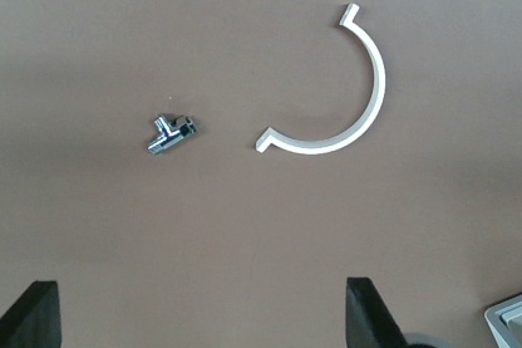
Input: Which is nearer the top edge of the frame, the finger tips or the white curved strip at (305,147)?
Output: the white curved strip at (305,147)
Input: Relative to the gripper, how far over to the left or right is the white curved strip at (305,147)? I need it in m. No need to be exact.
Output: 0.09 metres right
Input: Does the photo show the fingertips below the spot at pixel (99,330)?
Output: no
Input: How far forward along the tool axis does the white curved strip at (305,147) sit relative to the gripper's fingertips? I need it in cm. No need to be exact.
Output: roughly 40 centimetres
